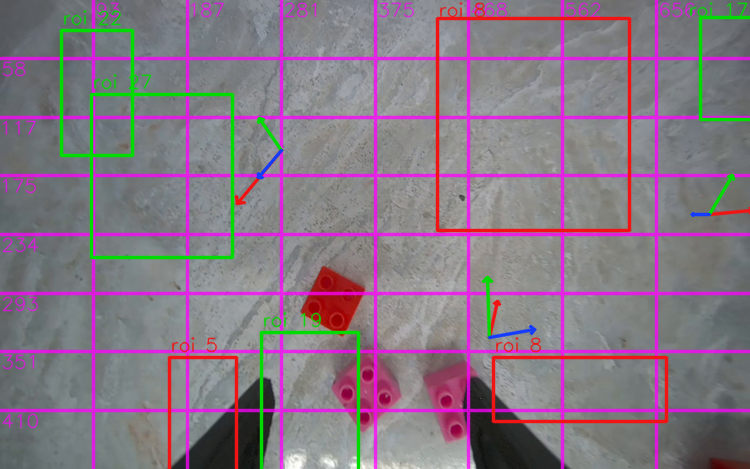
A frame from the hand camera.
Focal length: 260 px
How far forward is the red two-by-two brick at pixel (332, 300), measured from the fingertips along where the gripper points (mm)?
About 70 millimeters
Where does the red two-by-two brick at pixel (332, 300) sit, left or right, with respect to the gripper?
Left
